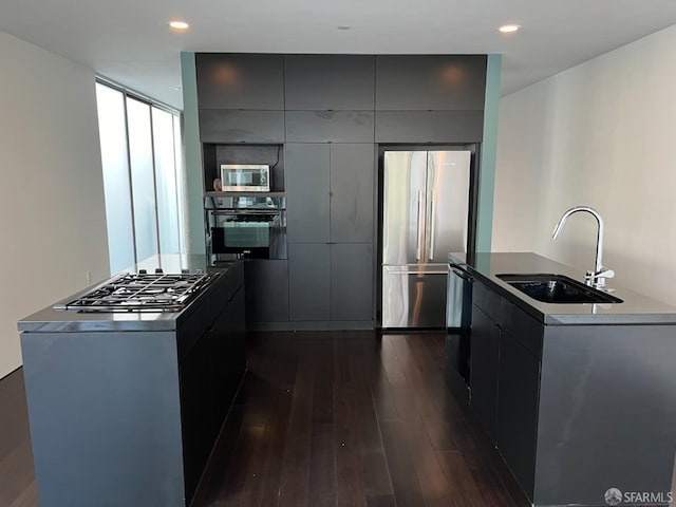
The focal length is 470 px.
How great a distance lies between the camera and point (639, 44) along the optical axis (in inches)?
153

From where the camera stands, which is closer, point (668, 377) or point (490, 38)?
point (668, 377)

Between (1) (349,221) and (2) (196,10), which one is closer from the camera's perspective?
(2) (196,10)

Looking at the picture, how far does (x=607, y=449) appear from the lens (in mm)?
2072

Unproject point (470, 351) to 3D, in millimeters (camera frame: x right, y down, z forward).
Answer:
(870, 641, 3057)

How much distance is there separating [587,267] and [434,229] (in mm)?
1646

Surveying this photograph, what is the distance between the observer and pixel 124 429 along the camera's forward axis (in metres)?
2.01

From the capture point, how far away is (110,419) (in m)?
2.00

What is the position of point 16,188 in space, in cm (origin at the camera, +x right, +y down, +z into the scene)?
(-255, -52, 370)

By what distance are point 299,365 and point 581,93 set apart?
396 centimetres

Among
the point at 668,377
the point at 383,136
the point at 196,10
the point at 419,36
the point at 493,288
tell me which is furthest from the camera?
the point at 383,136

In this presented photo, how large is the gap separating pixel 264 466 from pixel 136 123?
5494mm

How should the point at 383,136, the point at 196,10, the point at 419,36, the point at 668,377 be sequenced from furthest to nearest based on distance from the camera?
the point at 383,136 > the point at 419,36 > the point at 196,10 > the point at 668,377

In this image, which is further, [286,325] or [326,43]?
[286,325]

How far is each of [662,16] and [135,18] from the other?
369 cm

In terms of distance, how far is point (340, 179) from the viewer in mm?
4598

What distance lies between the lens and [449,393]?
132 inches

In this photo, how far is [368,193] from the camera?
462 centimetres

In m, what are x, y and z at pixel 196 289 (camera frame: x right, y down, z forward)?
(-0.72, 0.19, 2.38)

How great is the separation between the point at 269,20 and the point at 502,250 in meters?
5.12

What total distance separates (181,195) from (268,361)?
5425 millimetres

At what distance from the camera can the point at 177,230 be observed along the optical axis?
27.9 ft

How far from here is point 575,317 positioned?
1.97 m
